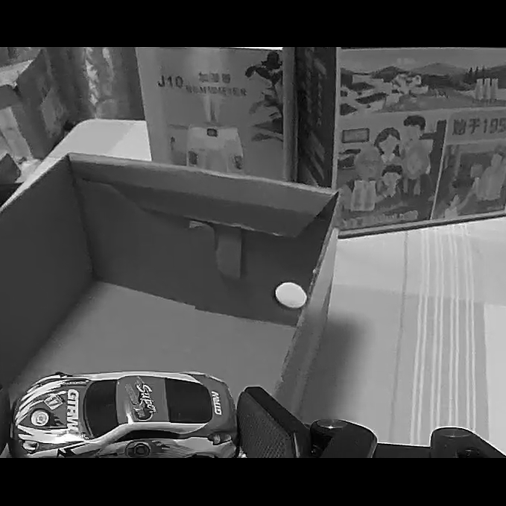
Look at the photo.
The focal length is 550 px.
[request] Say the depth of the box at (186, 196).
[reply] 39.1 cm
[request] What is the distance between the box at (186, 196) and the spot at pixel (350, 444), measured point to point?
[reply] 31.6 cm
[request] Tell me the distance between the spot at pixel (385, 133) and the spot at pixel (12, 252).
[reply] 32.2 cm
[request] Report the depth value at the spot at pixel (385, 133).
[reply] 47.1 cm
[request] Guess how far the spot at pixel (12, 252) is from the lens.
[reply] 36.2 cm
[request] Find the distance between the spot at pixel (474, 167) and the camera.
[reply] 51.5 cm
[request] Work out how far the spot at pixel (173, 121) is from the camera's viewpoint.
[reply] 50.1 cm
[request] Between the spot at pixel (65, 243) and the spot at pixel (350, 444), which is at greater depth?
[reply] the spot at pixel (65, 243)
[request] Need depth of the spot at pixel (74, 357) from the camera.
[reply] 41.0 cm
